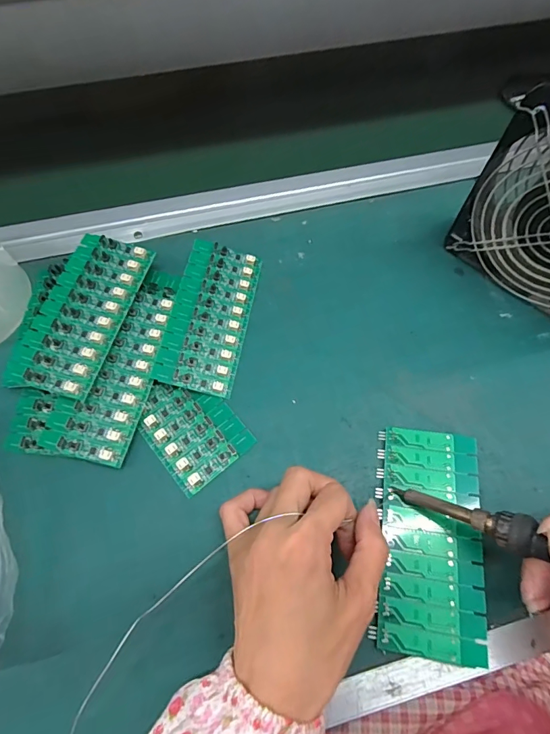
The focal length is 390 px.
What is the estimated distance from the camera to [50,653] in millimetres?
242

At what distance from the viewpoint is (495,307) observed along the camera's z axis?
0.349 meters

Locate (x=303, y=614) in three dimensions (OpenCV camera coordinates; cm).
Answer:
(1.4, 12.1, 19.3)

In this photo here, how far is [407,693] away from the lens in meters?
0.233

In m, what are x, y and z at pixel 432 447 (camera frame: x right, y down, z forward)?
(0.114, 0.059, 0.287)

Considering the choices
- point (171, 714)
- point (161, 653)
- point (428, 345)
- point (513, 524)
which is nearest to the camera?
point (171, 714)

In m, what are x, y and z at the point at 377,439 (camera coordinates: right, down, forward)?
(0.077, 0.055, 0.297)

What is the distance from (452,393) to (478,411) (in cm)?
2.3

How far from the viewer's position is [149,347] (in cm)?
31.1

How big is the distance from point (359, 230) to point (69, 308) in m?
0.270

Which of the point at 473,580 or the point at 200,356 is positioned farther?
the point at 200,356

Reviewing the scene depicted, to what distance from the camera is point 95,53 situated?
43.8 cm

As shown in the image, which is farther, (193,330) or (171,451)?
(193,330)

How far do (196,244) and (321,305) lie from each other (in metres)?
0.125

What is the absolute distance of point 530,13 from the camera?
502mm

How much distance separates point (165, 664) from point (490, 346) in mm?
332

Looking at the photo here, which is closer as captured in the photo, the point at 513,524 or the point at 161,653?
the point at 513,524

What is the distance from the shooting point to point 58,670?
0.795ft

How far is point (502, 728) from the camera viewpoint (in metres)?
0.333

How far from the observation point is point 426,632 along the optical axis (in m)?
0.239

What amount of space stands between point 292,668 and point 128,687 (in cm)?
11.4

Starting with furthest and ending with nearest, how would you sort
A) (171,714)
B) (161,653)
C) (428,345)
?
(428,345)
(161,653)
(171,714)

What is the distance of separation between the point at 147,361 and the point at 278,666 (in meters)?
0.215
